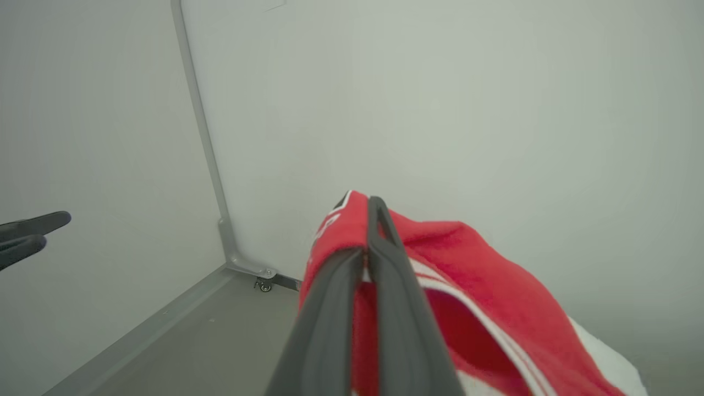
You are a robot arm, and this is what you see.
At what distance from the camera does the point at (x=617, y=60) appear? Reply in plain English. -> It's about 407 mm away.
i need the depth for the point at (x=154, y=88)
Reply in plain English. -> The point at (x=154, y=88) sits about 721 mm away.
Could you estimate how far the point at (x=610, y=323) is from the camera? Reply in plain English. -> Roughly 565 mm from the viewpoint.
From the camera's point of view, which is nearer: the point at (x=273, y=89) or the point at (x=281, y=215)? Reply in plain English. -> Going with the point at (x=273, y=89).
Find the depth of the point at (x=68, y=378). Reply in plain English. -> Its depth is about 637 mm.
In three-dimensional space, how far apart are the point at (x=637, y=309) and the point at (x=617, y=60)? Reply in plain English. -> Best guess: 484 mm.
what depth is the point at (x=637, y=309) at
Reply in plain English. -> Roughly 531 mm.
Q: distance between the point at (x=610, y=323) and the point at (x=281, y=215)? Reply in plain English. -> I'd say 890 mm.
